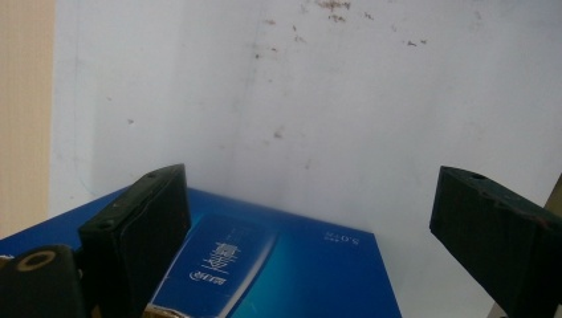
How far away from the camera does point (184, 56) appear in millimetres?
278

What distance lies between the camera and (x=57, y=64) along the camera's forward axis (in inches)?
11.70

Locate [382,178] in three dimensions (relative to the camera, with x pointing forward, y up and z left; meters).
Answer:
(0.278, -0.018, -0.098)

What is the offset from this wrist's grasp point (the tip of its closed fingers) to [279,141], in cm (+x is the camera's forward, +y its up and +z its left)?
(17.0, 2.5, 1.2)

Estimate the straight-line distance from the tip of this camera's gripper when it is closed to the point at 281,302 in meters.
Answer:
0.098

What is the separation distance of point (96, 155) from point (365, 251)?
0.297 meters

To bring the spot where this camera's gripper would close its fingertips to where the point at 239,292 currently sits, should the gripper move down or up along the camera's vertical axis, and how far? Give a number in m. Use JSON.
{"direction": "down", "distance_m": 0.072}

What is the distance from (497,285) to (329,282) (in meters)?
0.145

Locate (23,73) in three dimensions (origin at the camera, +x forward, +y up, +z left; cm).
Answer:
(30.7, 9.2, 27.7)

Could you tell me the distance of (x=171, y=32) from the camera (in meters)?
0.274

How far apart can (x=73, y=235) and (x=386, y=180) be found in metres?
0.257

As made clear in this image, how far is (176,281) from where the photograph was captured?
171 mm

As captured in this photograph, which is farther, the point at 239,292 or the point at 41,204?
the point at 41,204

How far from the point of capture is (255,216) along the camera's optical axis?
27.3 centimetres

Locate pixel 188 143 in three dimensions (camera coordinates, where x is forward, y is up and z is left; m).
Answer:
(0.297, 0.016, 0.095)

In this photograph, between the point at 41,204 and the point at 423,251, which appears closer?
the point at 423,251

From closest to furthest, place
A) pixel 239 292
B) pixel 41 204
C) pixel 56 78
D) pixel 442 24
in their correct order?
pixel 239 292 < pixel 442 24 < pixel 56 78 < pixel 41 204

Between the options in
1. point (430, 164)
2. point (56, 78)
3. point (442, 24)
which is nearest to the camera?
point (442, 24)

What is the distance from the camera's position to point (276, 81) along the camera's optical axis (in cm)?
27.1

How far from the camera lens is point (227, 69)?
275mm

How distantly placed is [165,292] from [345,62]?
22.6 centimetres

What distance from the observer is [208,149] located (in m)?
0.295

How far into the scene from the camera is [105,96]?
0.298 m

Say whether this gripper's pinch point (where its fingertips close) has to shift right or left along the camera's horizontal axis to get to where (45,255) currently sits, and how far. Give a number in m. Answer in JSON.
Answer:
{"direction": "left", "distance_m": 0.057}

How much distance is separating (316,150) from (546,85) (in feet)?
0.667

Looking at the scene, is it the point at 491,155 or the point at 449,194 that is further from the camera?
the point at 491,155

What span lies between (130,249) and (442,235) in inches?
3.37
